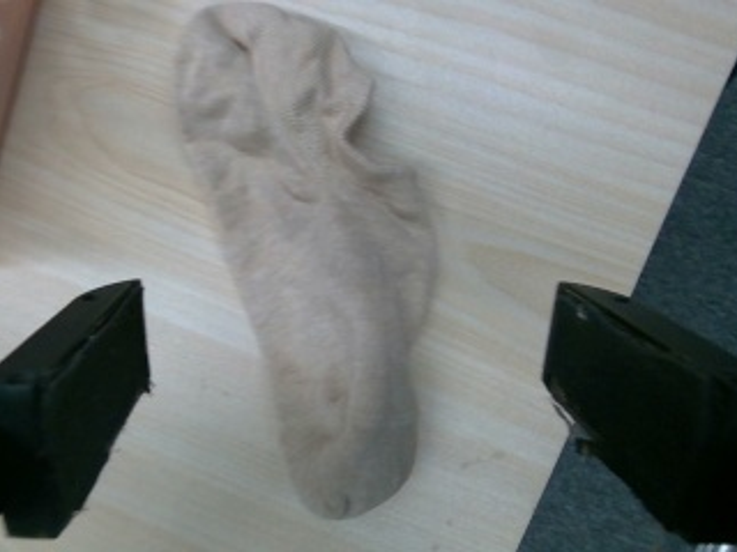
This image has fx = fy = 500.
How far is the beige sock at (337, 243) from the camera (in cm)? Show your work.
Physical span ≈ 7.3 cm
Edge pixels: (234, 277), (425, 216)
Apparent span = √((425 − 234)² + (277 − 216)²) = 201 px
Distance = focal length × physical span / apparent span = 500 × 7.3 / 201 = 18.2 cm
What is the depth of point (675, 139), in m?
0.168
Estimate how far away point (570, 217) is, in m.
0.174
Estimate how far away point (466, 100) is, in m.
0.175
